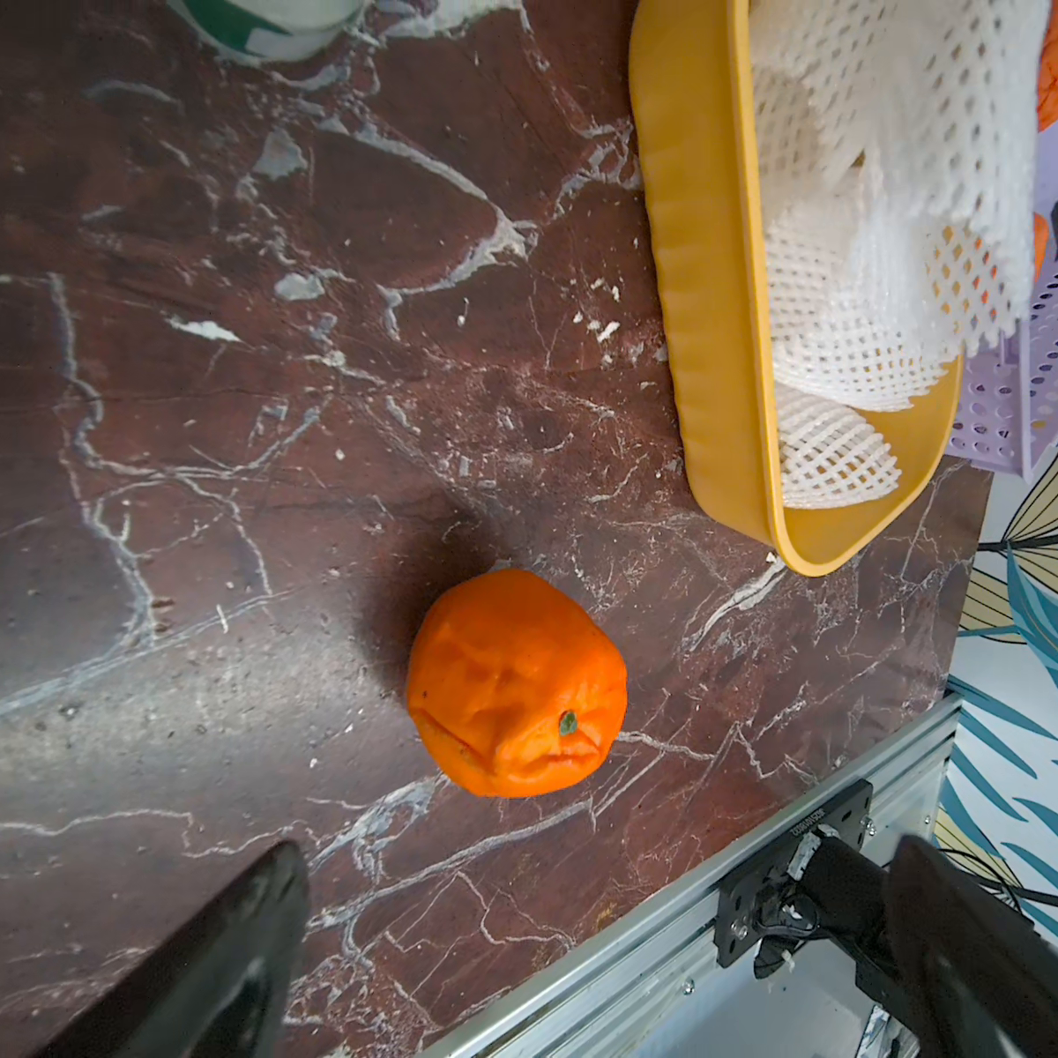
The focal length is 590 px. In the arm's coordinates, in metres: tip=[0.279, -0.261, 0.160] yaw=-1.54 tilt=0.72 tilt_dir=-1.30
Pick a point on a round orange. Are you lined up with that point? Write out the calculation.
Round orange: pixel (518, 674)
Where the gripper would land if it went straight down: (319, 586)
Gap right in the image ~ 0.039 m
Gap up in the image ~ -0.020 m
Image right, in the arm's axes = (cos(yaw), sin(yaw)) = (cos(-1.54), sin(-1.54)) = (0.031, -1.000)
Image up, in the arm's axes = (-sin(yaw), cos(yaw)) = (1.000, 0.031)
Move = gap right * image right + gap up * image up = 0.039 * (0.031, -1.000) + (-0.020) * (1.000, 0.031) = (-0.019, -0.040) m
New position = tip + move = (0.279, -0.261) + (-0.019, -0.040) = (0.260, -0.301) m
Distance to move = sqrt((-0.019)**2 + (-0.040)**2) = 0.044 m
Lined up (within 0.02 m)? 0.044 >= 0.02, so no
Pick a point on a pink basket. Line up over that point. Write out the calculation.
Pink basket: pixel (1017, 406)
Where the gripper would land if it went straight down: (319, 586)
Gap right in the image ~ 0.367 m
Gap up in the image ~ 0.034 m
Image right, in the arm's axes = (cos(yaw), sin(yaw)) = (cos(-1.54), sin(-1.54)) = (0.031, -1.000)
Image up, in the arm's axes = (-sin(yaw), cos(yaw)) = (1.000, 0.031)
Move = gap right * image right + gap up * image up = 0.367 * (0.031, -1.000) + 0.034 * (1.000, 0.031) = (0.045, -0.366) m
New position = tip + move = (0.279, -0.261) + (0.045, -0.366) = (0.324, -0.627) m
Distance to move = sqrt(0.045**2 + (-0.366)**2) = 0.369 m
Lined up already (within 0.02 m)? 0.369 >= 0.02, so no
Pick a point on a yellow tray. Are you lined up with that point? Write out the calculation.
Yellow tray: pixel (689, 68)
Where the gripper would land if it went straight down: (319, 586)
Gap right in the image ~ 0.122 m
Gap up in the image ~ 0.152 m
Image right, in the arm's axes = (cos(yaw), sin(yaw)) = (cos(-1.54), sin(-1.54)) = (0.031, -1.000)
Image up, in the arm's axes = (-sin(yaw), cos(yaw)) = (1.000, 0.031)
Move = gap right * image right + gap up * image up = 0.122 * (0.031, -1.000) + 0.152 * (1.000, 0.031) = (0.156, -0.117) m
New position = tip + move = (0.279, -0.261) + (0.156, -0.117) = (0.435, -0.378) m
Distance to move = sqrt(0.156**2 + (-0.117)**2) = 0.195 m
Lined up (within 0.02 m)? 0.195 >= 0.02, so no
